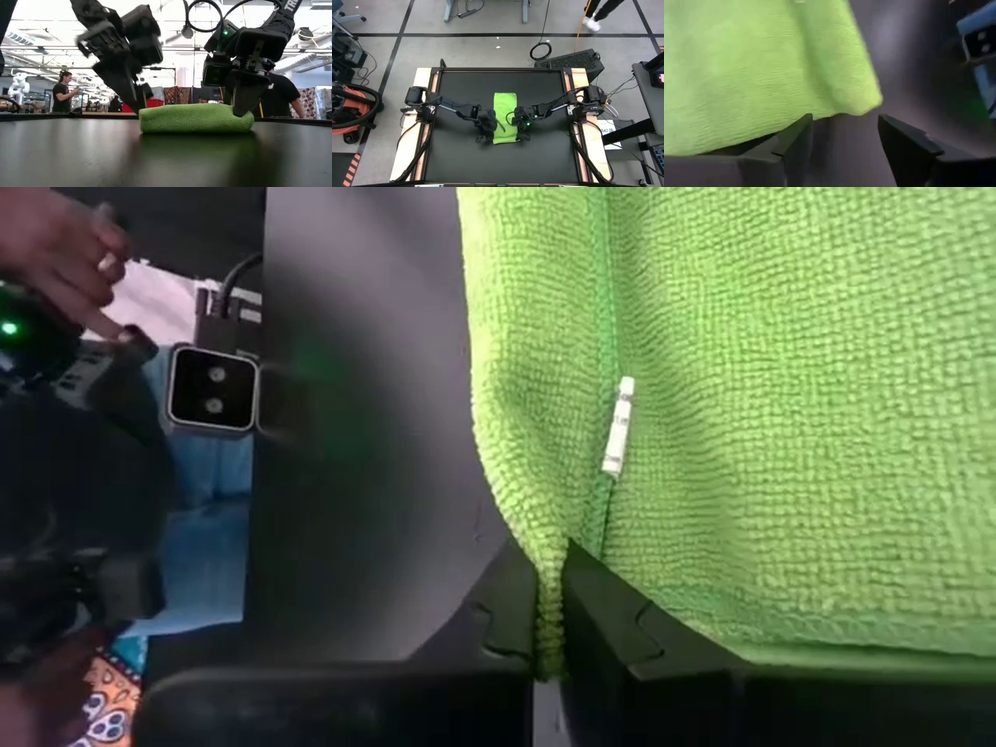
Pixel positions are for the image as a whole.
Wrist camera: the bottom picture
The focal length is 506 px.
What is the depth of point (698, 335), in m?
0.114
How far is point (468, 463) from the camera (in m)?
0.169
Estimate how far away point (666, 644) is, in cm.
6.1
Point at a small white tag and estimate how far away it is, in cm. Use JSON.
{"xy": [619, 428], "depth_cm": 12.4}
